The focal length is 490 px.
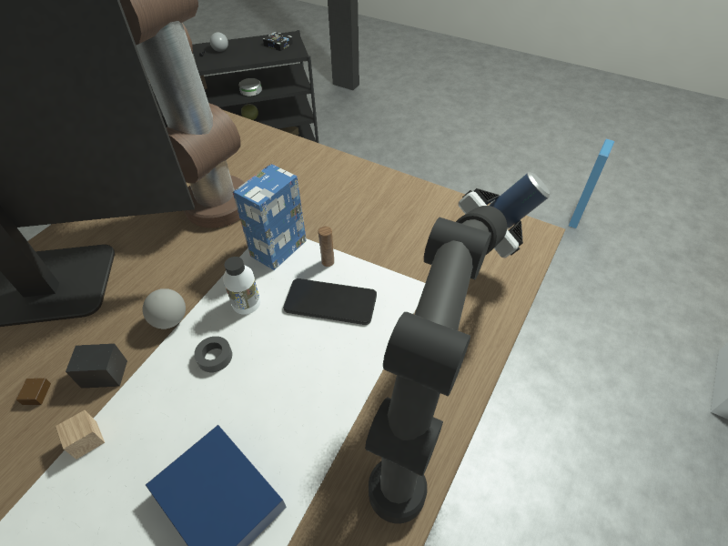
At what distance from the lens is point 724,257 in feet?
6.82

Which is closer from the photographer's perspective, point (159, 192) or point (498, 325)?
point (159, 192)

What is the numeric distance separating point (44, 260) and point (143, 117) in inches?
17.09

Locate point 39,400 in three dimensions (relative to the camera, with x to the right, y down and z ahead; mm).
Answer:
(-490, 193, 738)

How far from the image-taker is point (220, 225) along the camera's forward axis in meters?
0.98

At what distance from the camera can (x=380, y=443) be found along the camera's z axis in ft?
1.59

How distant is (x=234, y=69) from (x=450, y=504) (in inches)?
65.10

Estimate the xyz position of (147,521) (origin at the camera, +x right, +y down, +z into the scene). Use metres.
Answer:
(-0.280, 0.323, 0.633)

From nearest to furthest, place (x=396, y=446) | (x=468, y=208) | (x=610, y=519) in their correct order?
(x=396, y=446), (x=468, y=208), (x=610, y=519)

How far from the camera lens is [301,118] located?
2047 millimetres

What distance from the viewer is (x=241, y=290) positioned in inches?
31.39

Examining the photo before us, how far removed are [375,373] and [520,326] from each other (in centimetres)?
26.4

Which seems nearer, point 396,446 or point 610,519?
point 396,446

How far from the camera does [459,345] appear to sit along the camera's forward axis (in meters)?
0.42

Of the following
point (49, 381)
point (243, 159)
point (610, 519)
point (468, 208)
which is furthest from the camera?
point (610, 519)

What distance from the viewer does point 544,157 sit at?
99.86 inches

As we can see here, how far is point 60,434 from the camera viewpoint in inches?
26.34

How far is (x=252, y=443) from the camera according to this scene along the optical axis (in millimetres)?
698

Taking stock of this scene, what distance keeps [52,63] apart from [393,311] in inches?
23.46

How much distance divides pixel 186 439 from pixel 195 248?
387 mm

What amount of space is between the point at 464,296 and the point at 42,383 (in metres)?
0.66

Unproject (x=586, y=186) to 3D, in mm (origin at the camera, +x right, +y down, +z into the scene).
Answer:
(923, -361, 2027)

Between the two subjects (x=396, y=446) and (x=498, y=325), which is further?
(x=498, y=325)
